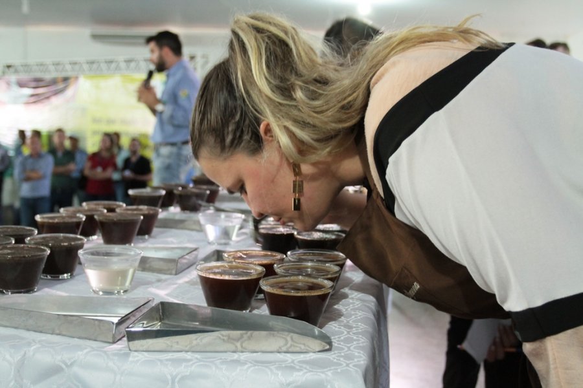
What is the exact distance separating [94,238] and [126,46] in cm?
796

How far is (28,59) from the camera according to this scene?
912 cm

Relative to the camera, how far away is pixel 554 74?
84 cm

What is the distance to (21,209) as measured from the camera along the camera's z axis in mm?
6441

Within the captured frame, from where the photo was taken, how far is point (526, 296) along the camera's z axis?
0.74 meters

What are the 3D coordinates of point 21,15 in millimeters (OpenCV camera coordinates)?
(-3888, -2581, 8266)

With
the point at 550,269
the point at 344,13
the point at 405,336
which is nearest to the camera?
the point at 550,269

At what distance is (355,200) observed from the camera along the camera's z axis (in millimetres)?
1695

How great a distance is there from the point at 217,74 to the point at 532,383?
83 cm

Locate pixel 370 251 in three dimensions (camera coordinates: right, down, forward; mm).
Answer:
(162, 118, 1170)

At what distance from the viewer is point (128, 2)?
7.30 m

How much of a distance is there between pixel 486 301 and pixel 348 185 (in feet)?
1.27

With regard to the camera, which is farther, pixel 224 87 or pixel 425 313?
pixel 425 313

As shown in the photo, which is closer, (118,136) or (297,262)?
(297,262)

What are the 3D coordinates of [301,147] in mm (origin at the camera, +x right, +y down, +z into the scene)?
(19, -90, 1104)

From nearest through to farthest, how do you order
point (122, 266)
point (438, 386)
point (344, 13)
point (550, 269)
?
1. point (550, 269)
2. point (122, 266)
3. point (438, 386)
4. point (344, 13)

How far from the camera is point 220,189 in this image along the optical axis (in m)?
2.71

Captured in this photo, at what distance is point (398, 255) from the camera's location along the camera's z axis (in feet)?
3.64

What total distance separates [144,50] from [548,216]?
348 inches

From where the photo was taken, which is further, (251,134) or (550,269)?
(251,134)

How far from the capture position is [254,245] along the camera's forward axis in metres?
1.67

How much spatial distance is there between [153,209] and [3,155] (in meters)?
6.38

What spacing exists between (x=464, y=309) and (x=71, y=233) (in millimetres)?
987
